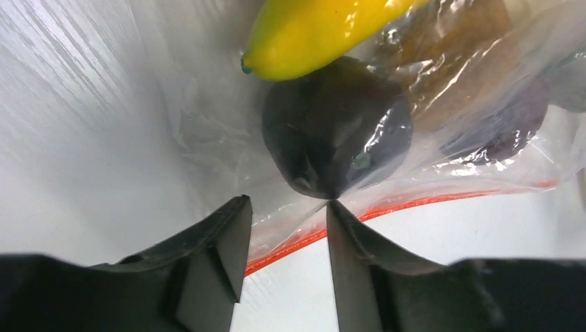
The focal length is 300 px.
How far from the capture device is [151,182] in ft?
0.497

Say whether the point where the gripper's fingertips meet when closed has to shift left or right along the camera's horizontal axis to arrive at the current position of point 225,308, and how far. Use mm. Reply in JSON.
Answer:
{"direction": "left", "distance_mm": 20}

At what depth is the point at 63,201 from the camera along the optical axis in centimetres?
14.0

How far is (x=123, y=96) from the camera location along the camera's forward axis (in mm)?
130

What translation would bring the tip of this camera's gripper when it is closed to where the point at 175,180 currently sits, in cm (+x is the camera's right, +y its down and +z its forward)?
(-5.8, -1.1, 0.6)

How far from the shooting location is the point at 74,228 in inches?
5.80

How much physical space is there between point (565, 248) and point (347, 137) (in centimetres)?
46.1

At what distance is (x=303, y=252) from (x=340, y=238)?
0.118m

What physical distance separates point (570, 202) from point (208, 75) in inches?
16.31

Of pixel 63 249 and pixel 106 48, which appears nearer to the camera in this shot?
pixel 106 48

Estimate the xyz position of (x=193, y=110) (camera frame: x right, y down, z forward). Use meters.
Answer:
(-0.050, -0.028, 0.144)

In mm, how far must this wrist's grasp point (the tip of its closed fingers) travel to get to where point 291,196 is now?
39

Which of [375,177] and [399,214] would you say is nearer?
[375,177]

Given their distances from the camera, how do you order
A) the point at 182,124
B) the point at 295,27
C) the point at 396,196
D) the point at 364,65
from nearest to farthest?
1. the point at 295,27
2. the point at 364,65
3. the point at 182,124
4. the point at 396,196

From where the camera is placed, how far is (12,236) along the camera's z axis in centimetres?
13.8

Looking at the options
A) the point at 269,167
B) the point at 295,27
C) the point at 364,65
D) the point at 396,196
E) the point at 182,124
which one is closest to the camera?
the point at 295,27

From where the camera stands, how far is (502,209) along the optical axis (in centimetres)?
29.0

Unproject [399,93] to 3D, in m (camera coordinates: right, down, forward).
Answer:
(0.040, -0.030, 0.116)

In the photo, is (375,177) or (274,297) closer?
(375,177)

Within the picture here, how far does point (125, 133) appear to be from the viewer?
13.7cm

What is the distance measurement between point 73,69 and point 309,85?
0.314ft

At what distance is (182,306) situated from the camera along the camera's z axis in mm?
67

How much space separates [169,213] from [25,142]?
6.8 centimetres

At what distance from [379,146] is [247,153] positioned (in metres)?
0.076

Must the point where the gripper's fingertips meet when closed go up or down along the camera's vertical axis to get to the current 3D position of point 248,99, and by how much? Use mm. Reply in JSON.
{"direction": "up", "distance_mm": 52}

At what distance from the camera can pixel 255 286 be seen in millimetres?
211

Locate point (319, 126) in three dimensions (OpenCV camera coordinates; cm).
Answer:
(0.8, -1.6, 11.2)
